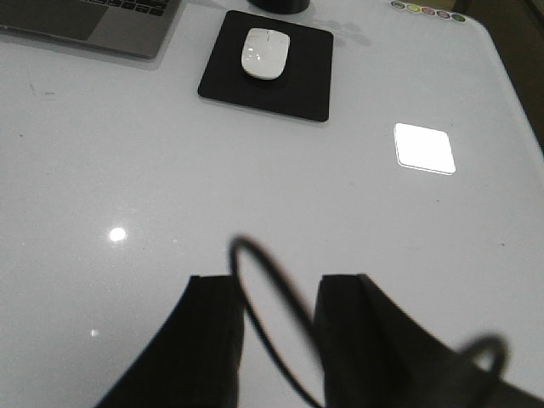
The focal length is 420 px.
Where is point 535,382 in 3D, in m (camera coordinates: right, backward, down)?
(0.225, -0.354, 0.159)

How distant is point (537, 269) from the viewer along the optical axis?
0.428 m

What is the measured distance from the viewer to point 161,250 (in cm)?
37.3

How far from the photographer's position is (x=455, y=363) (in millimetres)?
74

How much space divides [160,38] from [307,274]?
1.207 ft

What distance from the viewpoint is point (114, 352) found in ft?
1.034

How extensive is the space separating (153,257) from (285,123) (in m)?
0.229

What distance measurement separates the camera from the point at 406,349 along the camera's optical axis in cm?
7.7

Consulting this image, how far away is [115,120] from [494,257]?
0.423 meters

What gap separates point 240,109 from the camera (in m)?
0.505

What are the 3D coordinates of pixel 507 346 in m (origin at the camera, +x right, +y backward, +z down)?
(0.209, -0.371, 0.134)

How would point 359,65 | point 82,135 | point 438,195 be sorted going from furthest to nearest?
point 359,65, point 438,195, point 82,135

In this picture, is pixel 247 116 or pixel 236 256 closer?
pixel 236 256

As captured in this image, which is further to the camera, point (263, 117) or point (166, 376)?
point (263, 117)

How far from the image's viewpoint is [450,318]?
379 millimetres

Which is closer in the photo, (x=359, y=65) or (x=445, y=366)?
(x=445, y=366)

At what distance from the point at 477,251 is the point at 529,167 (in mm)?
173

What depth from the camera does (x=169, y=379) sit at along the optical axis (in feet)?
0.237

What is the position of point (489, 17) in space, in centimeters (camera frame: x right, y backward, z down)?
(70.1, -134.7, -56.4)

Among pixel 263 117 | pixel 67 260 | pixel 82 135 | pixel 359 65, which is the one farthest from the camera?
pixel 359 65

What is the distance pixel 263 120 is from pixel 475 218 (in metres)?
0.261

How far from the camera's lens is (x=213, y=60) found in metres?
0.551

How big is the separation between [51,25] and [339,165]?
39.6 cm
